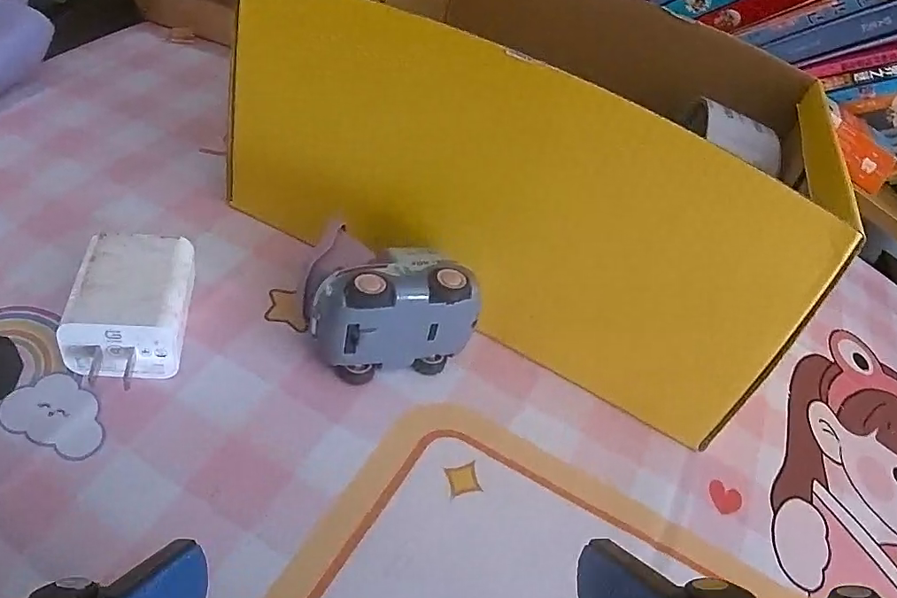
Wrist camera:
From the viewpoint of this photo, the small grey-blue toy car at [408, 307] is 22.4 centimeters away.
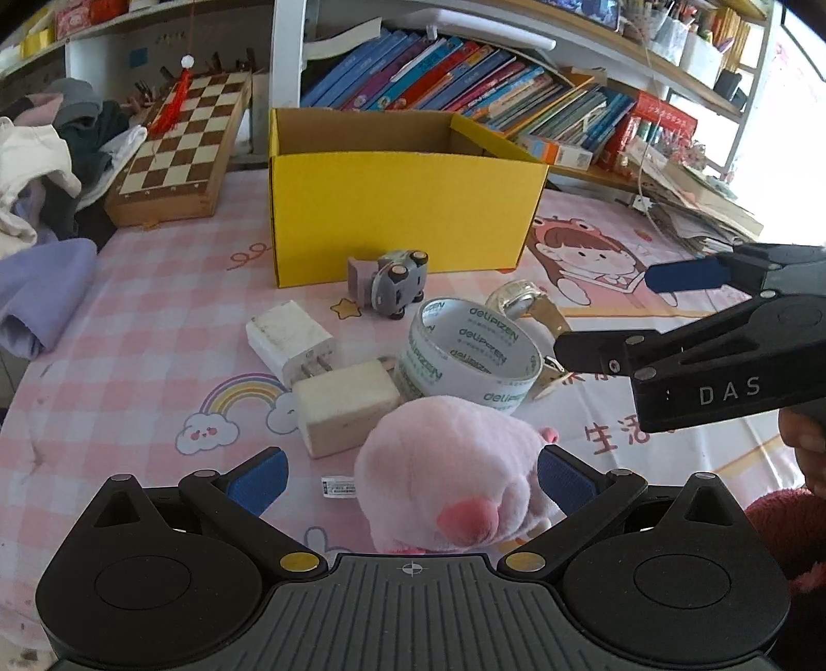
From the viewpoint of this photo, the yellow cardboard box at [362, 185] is 26.4 centimeters away.
